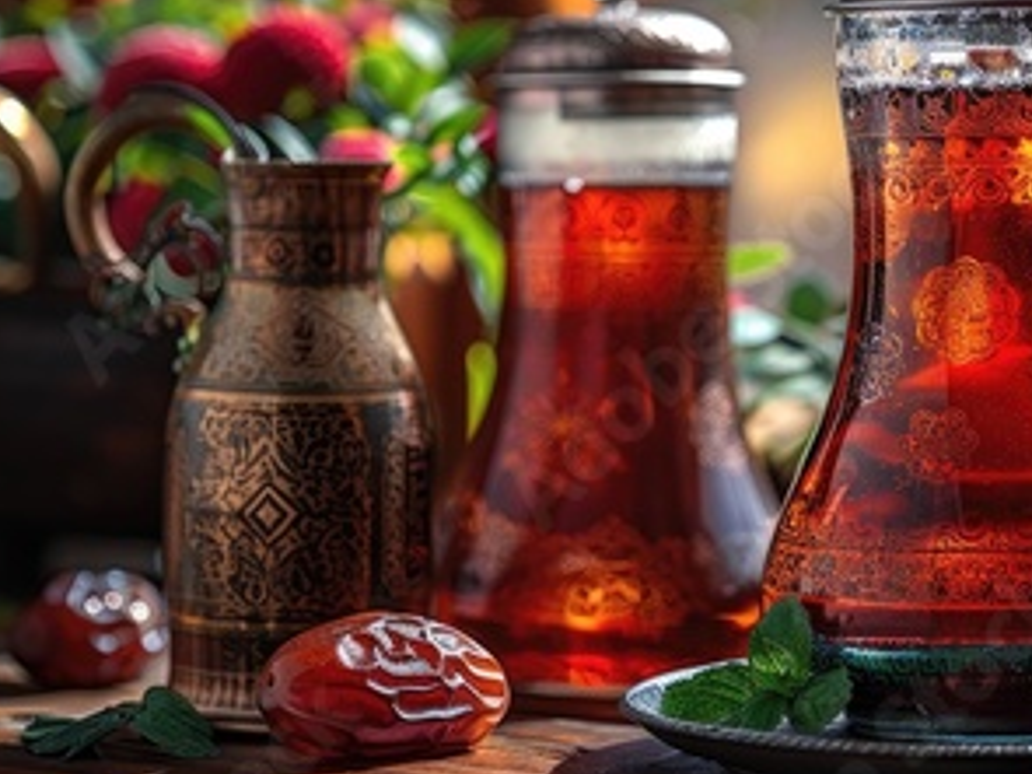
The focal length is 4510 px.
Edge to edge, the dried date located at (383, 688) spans 0.026 meters.
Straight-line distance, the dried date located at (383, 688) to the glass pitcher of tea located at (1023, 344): 0.133 meters.
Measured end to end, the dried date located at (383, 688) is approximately 0.045 meters.
